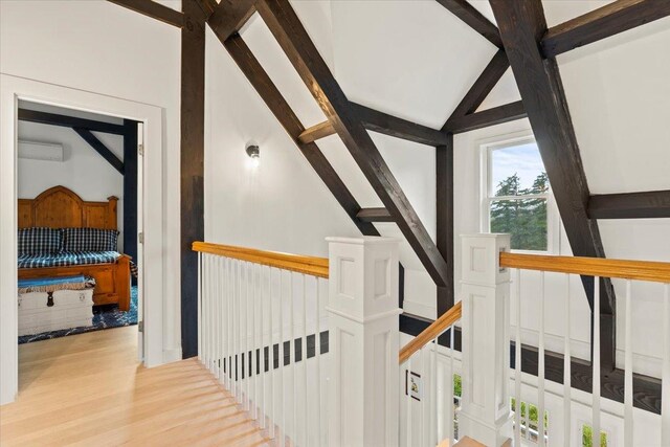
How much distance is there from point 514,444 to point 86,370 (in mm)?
2968

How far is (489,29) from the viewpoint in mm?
2475

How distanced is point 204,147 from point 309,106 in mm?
1049

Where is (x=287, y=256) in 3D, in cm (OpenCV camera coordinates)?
(-22, 16, 153)

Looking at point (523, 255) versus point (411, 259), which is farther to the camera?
point (411, 259)

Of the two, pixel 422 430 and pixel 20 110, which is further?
pixel 20 110

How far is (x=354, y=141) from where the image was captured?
264 cm

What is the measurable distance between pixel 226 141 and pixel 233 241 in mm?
922

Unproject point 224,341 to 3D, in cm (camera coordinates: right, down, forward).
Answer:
(-77, 83, 231)

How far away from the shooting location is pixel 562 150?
214 cm

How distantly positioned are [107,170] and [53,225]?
1315 millimetres

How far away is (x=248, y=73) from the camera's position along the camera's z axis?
3092 millimetres

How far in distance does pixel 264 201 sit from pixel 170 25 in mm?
1679

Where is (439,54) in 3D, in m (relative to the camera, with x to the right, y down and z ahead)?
(0.82, -1.33, 2.60)

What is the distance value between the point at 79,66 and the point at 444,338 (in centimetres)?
417

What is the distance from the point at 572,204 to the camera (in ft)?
7.75

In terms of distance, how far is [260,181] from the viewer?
127 inches

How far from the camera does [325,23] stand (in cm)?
238

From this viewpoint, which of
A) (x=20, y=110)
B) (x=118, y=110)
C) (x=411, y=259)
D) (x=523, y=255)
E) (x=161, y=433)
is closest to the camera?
(x=523, y=255)

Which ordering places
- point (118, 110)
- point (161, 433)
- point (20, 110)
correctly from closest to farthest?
1. point (161, 433)
2. point (118, 110)
3. point (20, 110)

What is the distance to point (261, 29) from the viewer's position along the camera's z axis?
2.81 meters

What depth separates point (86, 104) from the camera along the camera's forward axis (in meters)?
2.39

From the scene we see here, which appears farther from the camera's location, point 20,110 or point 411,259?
point 20,110
